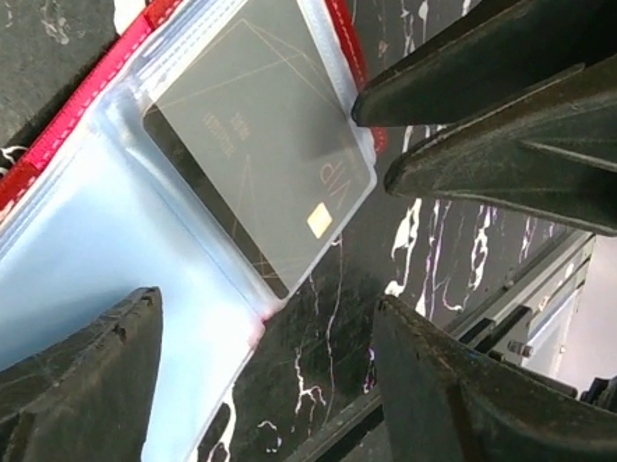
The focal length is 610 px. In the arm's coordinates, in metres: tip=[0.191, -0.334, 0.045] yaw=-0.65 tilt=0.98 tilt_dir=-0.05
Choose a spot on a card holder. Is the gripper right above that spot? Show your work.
Card holder: at (187, 186)
Spot straight below the gripper: (195, 278)
Gap right in the picture ≈ -0.003 m
Gap up in the picture ≈ 0.028 m
Picture right, in the arm's axes = (cos(yaw), sin(yaw)) = (cos(-0.65), sin(-0.65)) = (0.796, -0.605)
Picture up, in the arm's axes = (-sin(yaw), cos(yaw)) = (0.605, 0.796)
Move = gap right · picture right + gap up · picture up = -0.003 · (0.796, -0.605) + 0.028 · (0.605, 0.796) = (0.015, 0.024) m
Target = tip + move = (0.191, -0.334) + (0.015, 0.024) = (0.206, -0.310) m
Distance to move = √(0.015² + 0.024²) = 0.028 m
Lined up (within 0.02 m)? 0.028 ≥ 0.02, so no
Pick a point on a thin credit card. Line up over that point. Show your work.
Thin credit card: at (249, 127)
Spot straight below the gripper: (195, 278)
Gap right in the picture ≈ 0.015 m
Gap up in the picture ≈ 0.039 m
Picture right, in the arm's axes = (cos(yaw), sin(yaw)) = (cos(-0.65), sin(-0.65)) = (0.796, -0.605)
Picture up, in the arm's axes = (-sin(yaw), cos(yaw)) = (0.605, 0.796)
Move = gap right · picture right + gap up · picture up = 0.015 · (0.796, -0.605) + 0.039 · (0.605, 0.796) = (0.036, 0.022) m
Target = tip + move = (0.191, -0.334) + (0.036, 0.022) = (0.227, -0.312) m
Distance to move = √(0.036² + 0.022²) = 0.042 m
Already lined up (within 0.02 m)? 0.042 ≥ 0.02, so no
